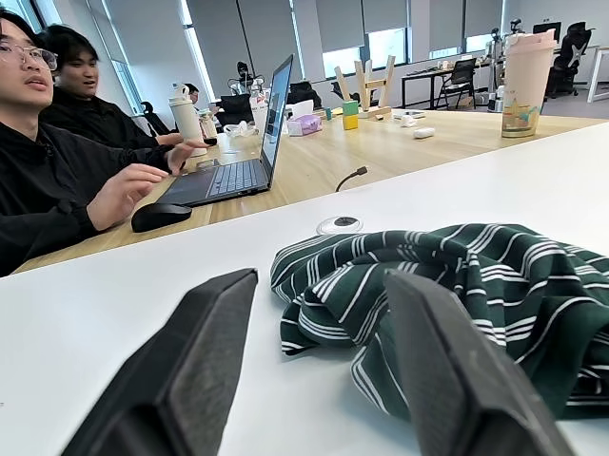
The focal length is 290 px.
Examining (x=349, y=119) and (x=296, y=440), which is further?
(x=349, y=119)

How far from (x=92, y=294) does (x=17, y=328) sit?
0.227 feet

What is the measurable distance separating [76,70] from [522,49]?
1.270 metres

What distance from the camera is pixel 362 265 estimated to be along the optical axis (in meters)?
0.188

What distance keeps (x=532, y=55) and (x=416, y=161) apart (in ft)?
0.907

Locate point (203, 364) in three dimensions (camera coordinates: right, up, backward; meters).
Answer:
(-0.023, -0.025, -0.062)

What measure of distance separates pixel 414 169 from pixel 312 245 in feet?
1.105

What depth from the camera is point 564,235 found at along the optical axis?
261 millimetres

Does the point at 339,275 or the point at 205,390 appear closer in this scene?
the point at 205,390

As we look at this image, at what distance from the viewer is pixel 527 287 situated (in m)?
0.150

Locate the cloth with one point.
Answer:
(446, 286)

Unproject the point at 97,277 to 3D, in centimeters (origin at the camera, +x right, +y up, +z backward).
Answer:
(-25.3, -3.4, -34.2)

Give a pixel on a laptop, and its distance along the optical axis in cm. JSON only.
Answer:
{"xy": [238, 177], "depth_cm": 64.4}

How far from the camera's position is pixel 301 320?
18.6 centimetres

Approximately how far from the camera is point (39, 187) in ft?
2.073

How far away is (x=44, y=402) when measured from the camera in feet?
0.654

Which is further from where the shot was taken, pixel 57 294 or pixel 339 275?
pixel 57 294

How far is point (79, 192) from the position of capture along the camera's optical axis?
2.401 feet

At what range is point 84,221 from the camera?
20.38 inches
